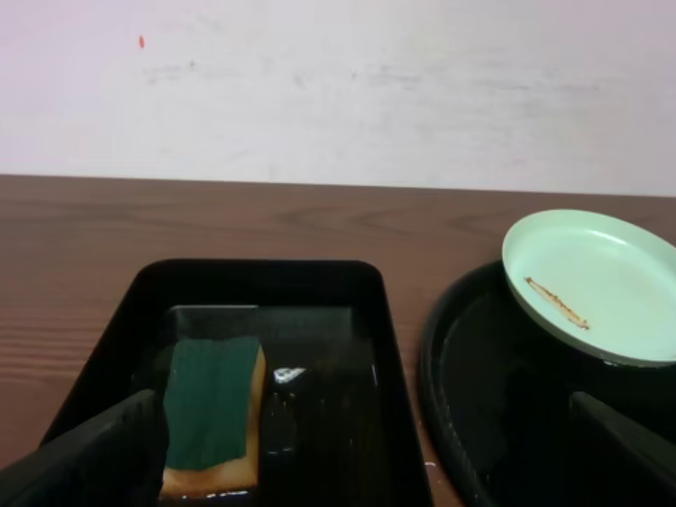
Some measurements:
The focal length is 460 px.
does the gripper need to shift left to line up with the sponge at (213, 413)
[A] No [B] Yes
B
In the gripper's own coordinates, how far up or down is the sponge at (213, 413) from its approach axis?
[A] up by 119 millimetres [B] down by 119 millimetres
B
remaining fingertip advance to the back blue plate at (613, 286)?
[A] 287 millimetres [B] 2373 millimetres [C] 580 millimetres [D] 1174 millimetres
A
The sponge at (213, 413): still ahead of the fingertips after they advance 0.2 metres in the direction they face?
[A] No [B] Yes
A
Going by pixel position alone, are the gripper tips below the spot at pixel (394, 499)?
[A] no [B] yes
A
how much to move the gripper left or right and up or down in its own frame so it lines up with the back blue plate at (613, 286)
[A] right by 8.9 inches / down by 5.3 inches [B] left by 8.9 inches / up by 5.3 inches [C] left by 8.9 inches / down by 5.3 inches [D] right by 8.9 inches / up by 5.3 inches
A
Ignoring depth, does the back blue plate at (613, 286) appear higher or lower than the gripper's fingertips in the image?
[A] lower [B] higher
B
